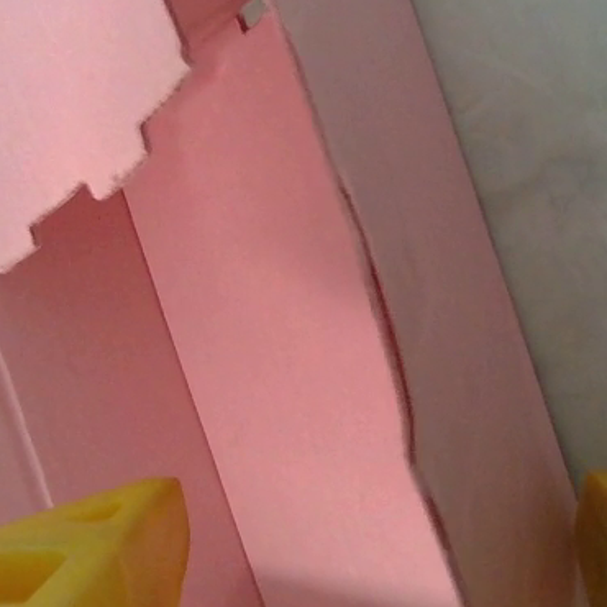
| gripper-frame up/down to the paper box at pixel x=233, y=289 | 0.2 in up |
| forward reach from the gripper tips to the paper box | 2.3 in |
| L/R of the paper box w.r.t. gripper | left |
